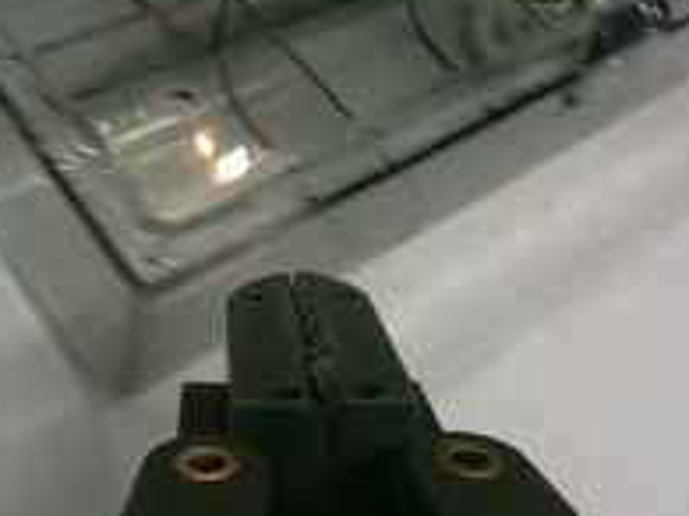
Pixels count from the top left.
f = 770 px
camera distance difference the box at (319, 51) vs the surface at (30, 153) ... 9.2 centimeters
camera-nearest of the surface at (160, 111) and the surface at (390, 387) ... the surface at (390, 387)
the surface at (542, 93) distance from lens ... 13.6 centimeters
